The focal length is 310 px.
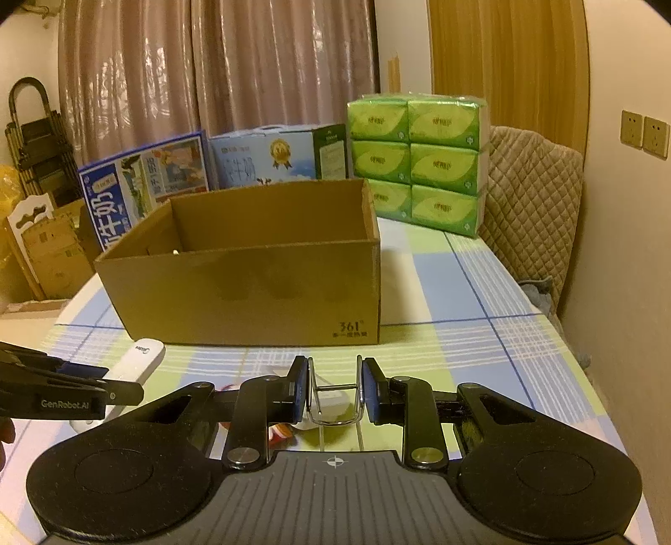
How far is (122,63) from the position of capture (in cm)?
106.0

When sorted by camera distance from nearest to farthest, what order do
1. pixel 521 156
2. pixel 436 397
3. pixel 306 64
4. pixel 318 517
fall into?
pixel 318 517 < pixel 436 397 < pixel 521 156 < pixel 306 64

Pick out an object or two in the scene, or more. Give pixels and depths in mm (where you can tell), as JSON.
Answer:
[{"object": "wire rack", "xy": [337, 387]}, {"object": "cardboard box", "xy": [268, 289], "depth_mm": 313}]

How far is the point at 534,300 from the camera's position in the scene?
28.73 inches

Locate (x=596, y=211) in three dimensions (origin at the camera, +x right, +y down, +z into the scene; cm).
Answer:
(72.3, -21.7, 61.7)

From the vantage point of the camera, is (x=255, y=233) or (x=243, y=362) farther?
(x=255, y=233)

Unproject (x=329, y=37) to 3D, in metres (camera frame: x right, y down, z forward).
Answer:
(-0.020, -1.149, 1.092)

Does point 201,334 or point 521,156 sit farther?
point 521,156

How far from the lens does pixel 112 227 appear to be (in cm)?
53.7

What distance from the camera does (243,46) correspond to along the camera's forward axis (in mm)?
1128

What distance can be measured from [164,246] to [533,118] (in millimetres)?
841

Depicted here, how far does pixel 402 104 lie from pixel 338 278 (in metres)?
0.40

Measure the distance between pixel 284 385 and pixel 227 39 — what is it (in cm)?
164.5

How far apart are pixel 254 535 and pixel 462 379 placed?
0.31 meters

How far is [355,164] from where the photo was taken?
0.63m

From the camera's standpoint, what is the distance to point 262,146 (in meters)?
0.55

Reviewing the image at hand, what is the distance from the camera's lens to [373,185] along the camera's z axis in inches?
24.72

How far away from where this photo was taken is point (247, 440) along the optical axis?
0.202ft
